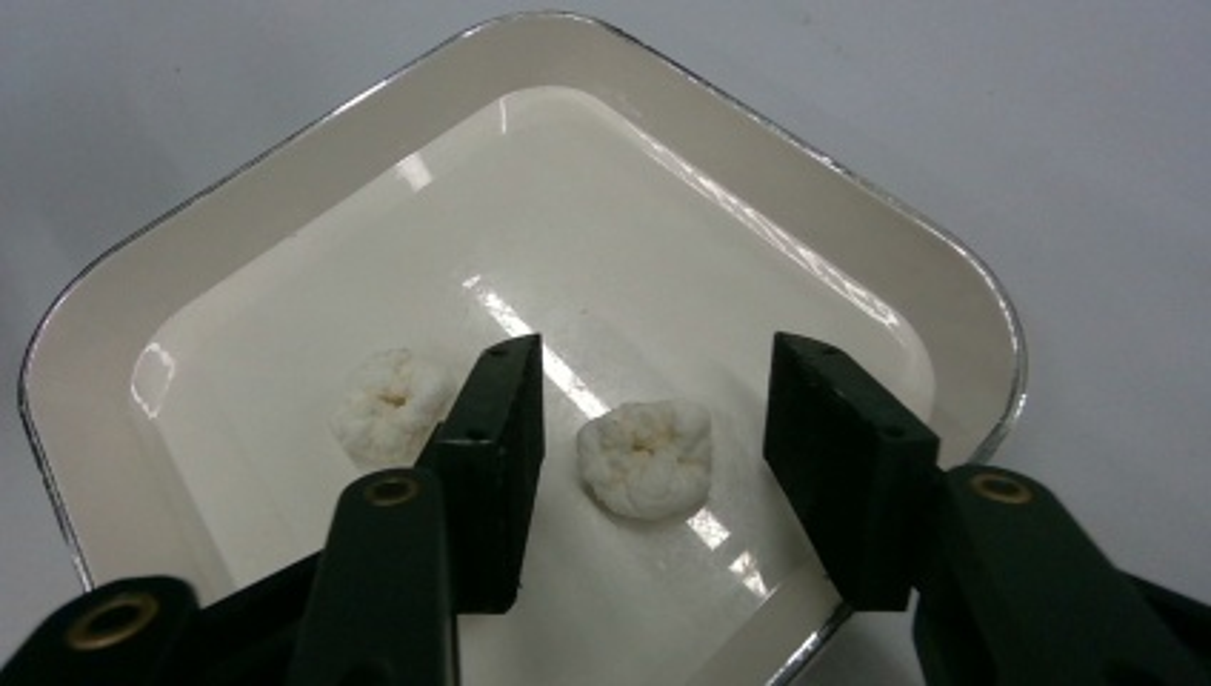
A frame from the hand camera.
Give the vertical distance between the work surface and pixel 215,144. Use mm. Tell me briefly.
Its height is 0 mm.
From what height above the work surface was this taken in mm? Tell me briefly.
The camera is at 115 mm.
